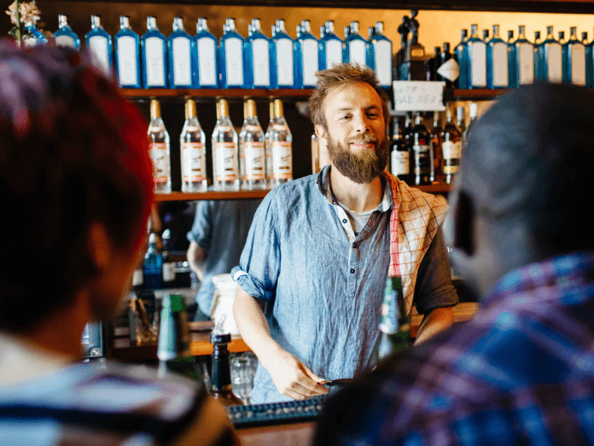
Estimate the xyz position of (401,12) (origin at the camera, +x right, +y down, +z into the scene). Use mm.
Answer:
(510, -1025, 2991)

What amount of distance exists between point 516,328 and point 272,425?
64 centimetres

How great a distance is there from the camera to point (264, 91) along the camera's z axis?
8.13 ft

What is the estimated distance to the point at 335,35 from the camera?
102 inches

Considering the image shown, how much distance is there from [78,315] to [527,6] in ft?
9.01

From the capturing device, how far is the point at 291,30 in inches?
115

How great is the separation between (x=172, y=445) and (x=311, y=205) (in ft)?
4.66

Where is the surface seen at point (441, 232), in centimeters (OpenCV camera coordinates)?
(45, 3, 190)

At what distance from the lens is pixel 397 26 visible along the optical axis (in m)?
3.00

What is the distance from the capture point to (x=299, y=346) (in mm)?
1780

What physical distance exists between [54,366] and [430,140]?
2.46 m

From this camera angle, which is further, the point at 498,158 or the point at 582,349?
the point at 498,158

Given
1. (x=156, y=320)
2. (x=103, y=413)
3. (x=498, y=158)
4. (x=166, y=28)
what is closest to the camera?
(x=103, y=413)

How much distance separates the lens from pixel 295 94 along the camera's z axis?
8.16 ft

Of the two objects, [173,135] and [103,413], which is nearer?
[103,413]

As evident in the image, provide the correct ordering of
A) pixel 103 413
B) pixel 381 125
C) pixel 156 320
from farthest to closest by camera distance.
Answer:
pixel 156 320 > pixel 381 125 > pixel 103 413

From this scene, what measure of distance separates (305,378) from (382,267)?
494 millimetres

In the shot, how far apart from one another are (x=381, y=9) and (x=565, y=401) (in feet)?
8.70

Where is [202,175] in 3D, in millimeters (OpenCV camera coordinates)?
(-370, -186, 2446)

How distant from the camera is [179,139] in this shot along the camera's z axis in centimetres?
272

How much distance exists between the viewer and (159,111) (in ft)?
8.04

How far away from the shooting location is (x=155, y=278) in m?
2.75

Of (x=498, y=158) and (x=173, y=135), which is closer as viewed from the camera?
(x=498, y=158)
